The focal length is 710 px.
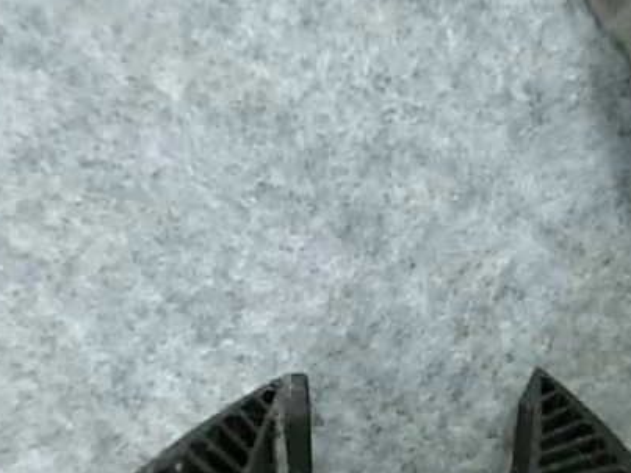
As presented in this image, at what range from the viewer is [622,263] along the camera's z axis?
0.405 ft

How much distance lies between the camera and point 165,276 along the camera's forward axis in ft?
0.417

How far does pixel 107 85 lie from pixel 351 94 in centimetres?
4.3

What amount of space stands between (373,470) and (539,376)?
0.034 meters

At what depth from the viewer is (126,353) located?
127 mm

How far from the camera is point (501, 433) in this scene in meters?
0.125

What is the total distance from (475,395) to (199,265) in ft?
0.178

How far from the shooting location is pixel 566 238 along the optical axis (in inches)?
4.87

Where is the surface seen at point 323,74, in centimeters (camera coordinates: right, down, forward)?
(0.1, -2.8, 12.6)

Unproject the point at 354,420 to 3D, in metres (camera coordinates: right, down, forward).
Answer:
(0.007, 0.033, 0.126)

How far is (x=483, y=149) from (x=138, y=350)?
0.070 meters

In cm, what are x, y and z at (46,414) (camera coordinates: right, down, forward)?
(-4.8, 3.2, 12.8)

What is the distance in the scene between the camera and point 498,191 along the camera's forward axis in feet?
0.406

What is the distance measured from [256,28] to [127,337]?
0.059 meters

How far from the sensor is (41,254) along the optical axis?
12.8 cm

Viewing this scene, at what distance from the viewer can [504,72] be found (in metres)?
0.123

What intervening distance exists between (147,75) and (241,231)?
0.031 m

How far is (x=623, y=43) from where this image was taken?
118 mm
